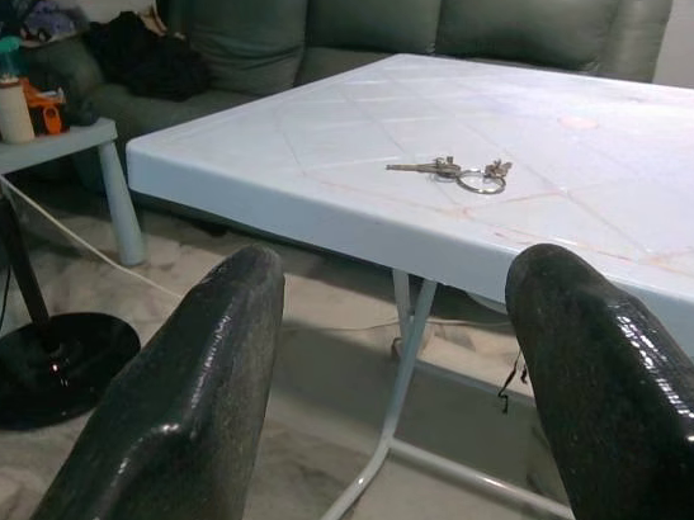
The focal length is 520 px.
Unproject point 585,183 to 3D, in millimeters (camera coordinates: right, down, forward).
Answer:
(210, -68, 453)

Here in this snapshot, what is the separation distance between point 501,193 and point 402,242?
4.41 inches

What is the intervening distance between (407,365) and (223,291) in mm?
860

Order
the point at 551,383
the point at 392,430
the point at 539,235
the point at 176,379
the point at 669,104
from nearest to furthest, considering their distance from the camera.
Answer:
1. the point at 176,379
2. the point at 551,383
3. the point at 539,235
4. the point at 669,104
5. the point at 392,430

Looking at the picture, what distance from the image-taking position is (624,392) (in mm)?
63

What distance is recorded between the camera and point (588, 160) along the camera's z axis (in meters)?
0.507

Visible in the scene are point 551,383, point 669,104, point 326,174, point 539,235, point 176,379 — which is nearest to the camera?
point 176,379

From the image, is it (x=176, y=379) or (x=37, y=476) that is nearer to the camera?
(x=176, y=379)

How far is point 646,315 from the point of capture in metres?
0.071

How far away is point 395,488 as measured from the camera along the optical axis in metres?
1.015

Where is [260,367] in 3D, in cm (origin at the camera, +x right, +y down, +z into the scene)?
(-1.3, 1.6, 8.1)

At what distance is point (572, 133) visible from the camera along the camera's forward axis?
23.31 inches

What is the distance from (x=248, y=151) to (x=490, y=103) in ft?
1.285

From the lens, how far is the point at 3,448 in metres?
1.056

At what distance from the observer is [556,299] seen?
8.2cm

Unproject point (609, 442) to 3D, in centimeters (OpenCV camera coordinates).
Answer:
(3.3, 2.3, 6.6)

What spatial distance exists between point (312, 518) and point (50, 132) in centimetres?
112.5

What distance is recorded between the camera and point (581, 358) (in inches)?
2.87

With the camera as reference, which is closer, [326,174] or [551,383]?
[551,383]

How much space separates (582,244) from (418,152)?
0.193m

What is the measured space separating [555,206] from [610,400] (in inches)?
14.48

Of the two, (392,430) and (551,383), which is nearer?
(551,383)

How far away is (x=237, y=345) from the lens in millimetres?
69
